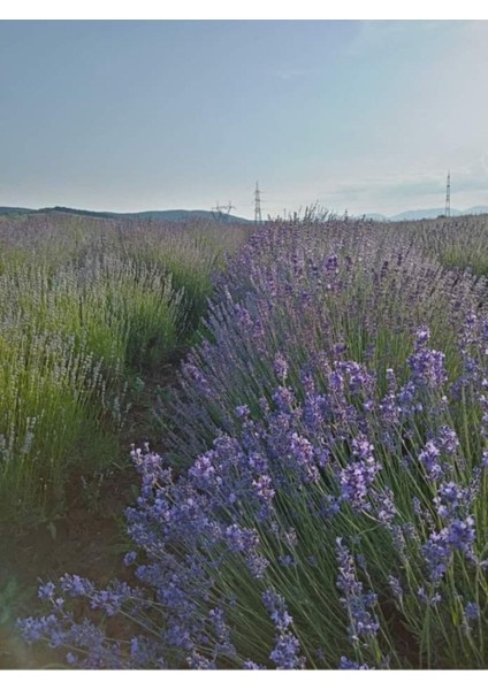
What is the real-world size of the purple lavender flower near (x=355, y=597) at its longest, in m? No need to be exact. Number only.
0.08
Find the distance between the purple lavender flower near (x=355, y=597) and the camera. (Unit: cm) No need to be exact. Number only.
62
